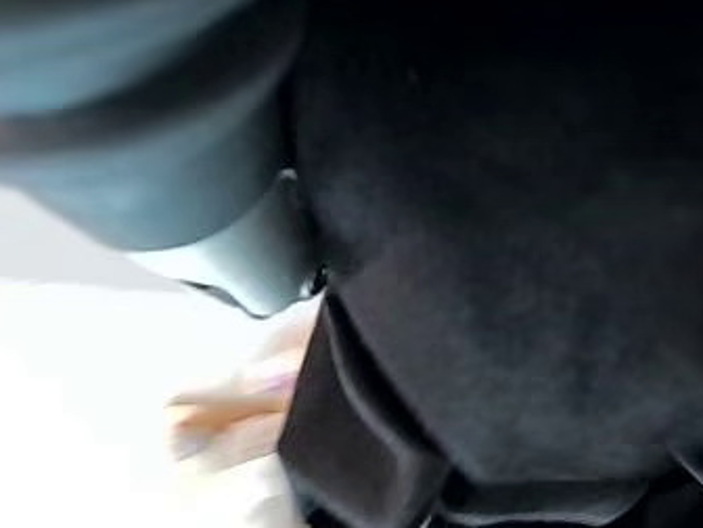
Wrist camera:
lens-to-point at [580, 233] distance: 88 millimetres.
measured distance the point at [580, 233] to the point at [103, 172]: 63 millimetres.
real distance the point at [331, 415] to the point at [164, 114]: 73 millimetres.
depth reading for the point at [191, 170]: 85 millimetres.
